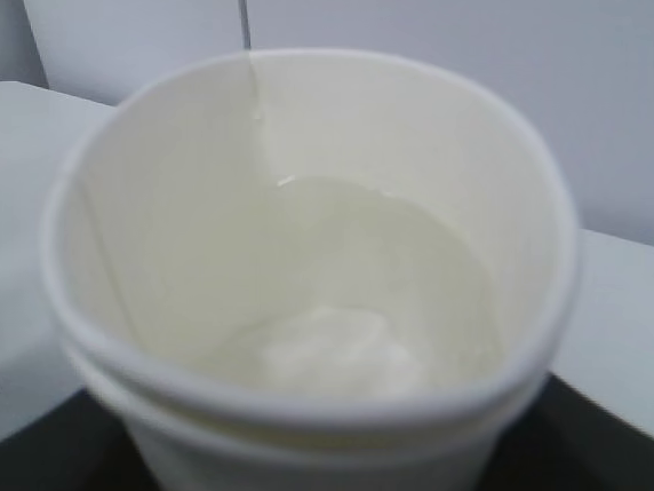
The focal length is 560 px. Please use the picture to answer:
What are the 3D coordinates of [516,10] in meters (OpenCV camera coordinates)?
(0.104, -0.129, 0.306)

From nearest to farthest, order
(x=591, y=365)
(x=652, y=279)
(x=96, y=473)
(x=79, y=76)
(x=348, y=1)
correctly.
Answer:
(x=96, y=473) → (x=591, y=365) → (x=652, y=279) → (x=348, y=1) → (x=79, y=76)

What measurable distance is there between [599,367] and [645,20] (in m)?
0.172

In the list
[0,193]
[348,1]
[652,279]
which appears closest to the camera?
[652,279]

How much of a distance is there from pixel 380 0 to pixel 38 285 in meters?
0.268

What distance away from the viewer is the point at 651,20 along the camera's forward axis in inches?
10.79

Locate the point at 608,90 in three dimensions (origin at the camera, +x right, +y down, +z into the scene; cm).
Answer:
(15.1, -8.3, 30.1)

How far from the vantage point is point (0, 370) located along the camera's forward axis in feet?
0.895

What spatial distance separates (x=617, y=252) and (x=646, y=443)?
26.1 cm

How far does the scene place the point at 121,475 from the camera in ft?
0.243

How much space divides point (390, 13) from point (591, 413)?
0.317 meters

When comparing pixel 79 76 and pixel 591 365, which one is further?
pixel 79 76

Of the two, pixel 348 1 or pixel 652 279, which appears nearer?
pixel 652 279

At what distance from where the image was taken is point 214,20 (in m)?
0.434

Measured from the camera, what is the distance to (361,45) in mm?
370

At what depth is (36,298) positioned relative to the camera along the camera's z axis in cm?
32.0

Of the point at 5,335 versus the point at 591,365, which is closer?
the point at 591,365

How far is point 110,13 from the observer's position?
50.2cm

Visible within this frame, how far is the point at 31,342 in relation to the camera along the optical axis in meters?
0.288

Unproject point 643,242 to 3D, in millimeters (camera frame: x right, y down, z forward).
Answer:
(185, -2, 332)

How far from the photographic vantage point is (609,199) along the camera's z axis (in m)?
0.331

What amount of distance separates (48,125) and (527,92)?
45.1 centimetres

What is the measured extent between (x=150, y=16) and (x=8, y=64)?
263mm
